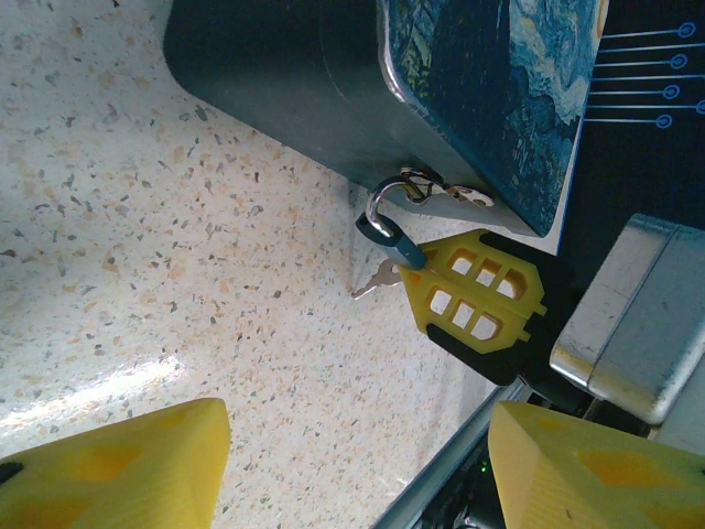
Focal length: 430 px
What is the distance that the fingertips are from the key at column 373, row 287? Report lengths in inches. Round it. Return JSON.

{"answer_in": 5}

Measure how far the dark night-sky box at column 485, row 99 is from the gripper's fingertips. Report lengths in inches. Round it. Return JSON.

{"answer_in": 3}

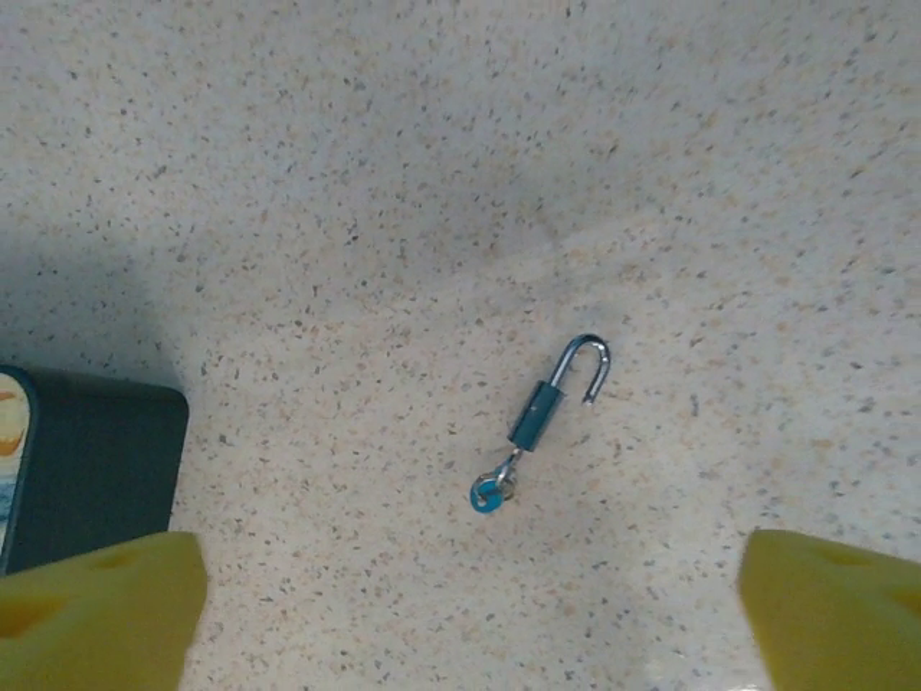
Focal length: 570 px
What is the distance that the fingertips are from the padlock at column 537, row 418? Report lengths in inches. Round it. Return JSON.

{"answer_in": 4}

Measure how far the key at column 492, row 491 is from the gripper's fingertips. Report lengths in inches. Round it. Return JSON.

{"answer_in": 5}

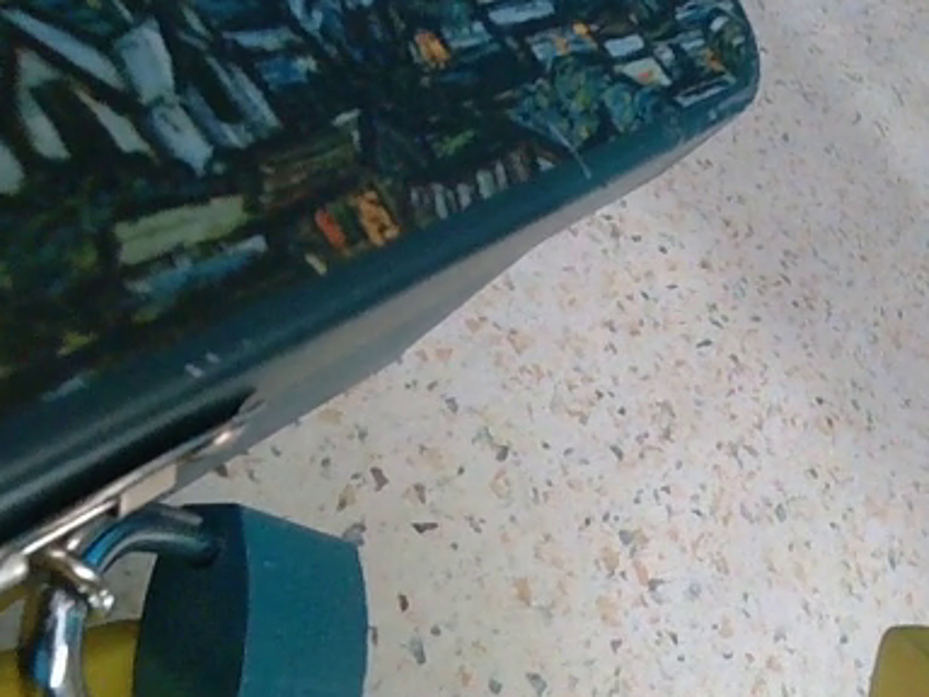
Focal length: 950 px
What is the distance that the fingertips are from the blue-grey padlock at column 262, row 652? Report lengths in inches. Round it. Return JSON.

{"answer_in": 1}

